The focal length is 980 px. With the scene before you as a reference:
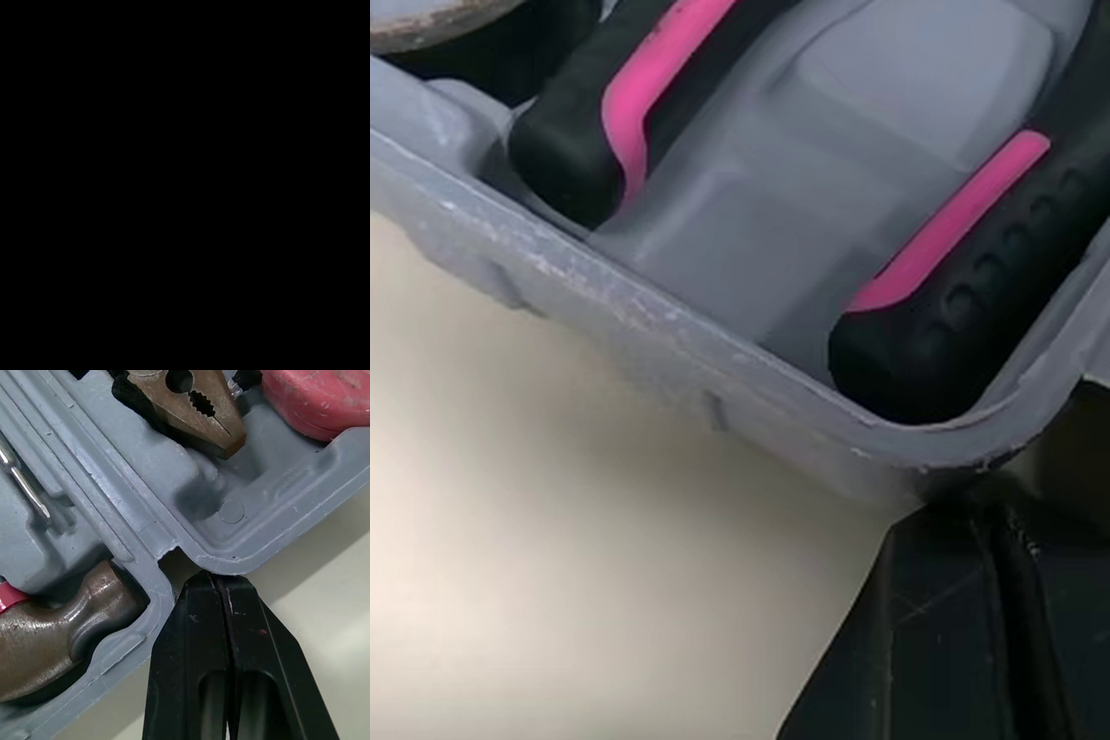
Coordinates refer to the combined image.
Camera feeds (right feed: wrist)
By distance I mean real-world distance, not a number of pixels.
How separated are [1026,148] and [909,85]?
0.020m

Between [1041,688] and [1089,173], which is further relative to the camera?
[1089,173]

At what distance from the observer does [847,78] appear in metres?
0.112

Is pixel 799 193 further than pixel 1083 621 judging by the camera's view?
Yes

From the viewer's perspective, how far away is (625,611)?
0.101 m

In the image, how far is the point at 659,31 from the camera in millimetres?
105

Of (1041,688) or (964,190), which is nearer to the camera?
(1041,688)

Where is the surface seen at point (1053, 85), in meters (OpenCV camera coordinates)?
(0.034, -0.031, 0.104)

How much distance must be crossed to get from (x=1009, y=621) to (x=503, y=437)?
0.198ft

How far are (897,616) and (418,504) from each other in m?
0.060

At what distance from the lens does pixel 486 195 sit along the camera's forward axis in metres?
0.096

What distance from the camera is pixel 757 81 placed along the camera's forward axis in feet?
0.374

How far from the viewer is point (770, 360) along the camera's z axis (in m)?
0.084

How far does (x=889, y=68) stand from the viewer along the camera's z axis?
112 millimetres

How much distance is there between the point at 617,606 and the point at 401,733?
0.024m

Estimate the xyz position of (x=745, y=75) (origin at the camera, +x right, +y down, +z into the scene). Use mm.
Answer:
(1, -33, 114)

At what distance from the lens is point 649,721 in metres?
0.096

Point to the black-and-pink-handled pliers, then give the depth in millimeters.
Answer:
(1014, 175), 94 millimeters
